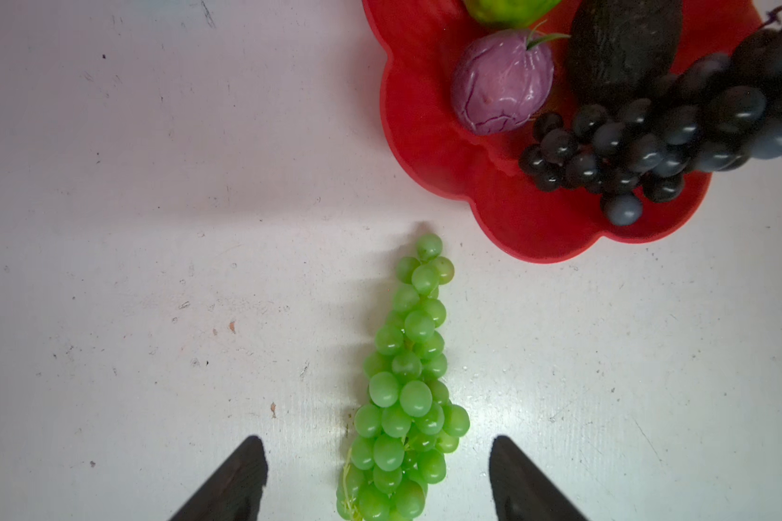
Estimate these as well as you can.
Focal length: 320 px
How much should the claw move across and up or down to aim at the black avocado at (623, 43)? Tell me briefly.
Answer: Roughly 150 millimeters right and 120 millimeters up.
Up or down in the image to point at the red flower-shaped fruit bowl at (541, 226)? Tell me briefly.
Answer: Up, in its own frame.
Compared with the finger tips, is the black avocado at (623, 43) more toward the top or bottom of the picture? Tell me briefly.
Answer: The black avocado at (623, 43) is nearer the top of the picture than the finger tips.
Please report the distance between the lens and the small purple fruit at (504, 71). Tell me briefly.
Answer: 179 millimeters or so.
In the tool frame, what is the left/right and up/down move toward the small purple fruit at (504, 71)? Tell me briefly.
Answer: 73 millimeters right and 105 millimeters up, then it's aligned.
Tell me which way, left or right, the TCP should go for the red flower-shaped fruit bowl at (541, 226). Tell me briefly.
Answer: Right, I think.
